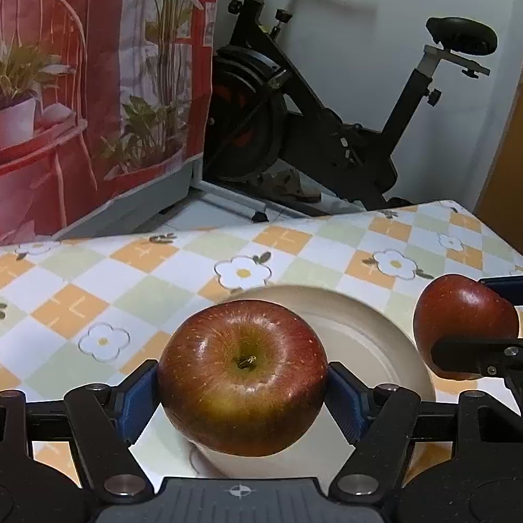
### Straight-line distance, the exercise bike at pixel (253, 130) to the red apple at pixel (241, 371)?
1.265 meters

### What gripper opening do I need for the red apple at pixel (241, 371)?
0.057 meters

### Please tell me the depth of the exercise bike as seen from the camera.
1.280 meters

